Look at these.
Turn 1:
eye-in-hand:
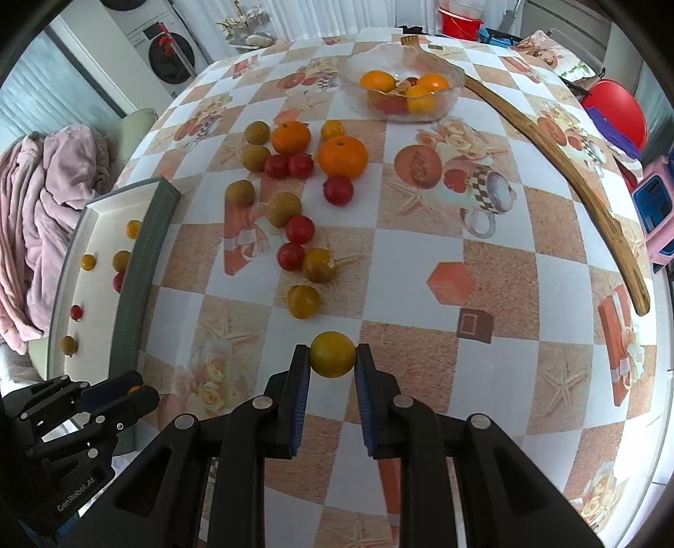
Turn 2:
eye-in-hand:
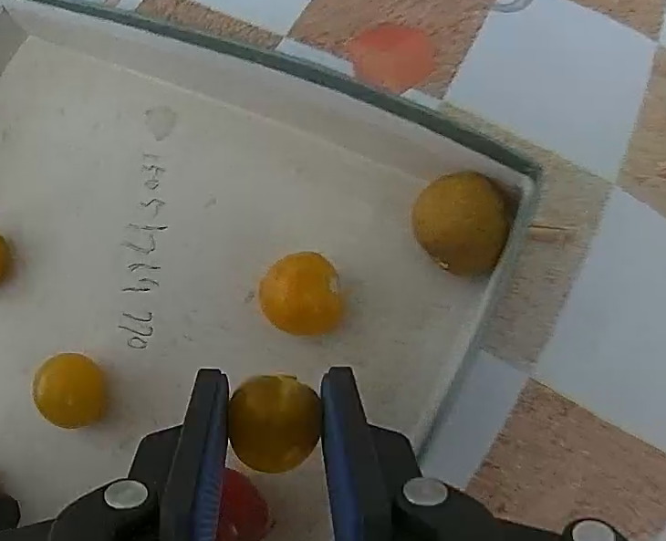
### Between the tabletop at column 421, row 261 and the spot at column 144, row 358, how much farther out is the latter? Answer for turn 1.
About 0.025 m.

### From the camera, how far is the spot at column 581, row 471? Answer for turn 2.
Roughly 0.142 m from the viewpoint.

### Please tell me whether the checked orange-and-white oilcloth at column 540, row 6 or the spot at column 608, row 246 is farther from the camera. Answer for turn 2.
The checked orange-and-white oilcloth at column 540, row 6, by depth.

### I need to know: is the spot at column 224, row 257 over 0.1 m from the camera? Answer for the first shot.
yes

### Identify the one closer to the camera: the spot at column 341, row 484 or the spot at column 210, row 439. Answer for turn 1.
It looks like the spot at column 210, row 439 is nearer.

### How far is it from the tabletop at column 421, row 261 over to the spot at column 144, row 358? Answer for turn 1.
Roughly 0.254 m in a straight line.

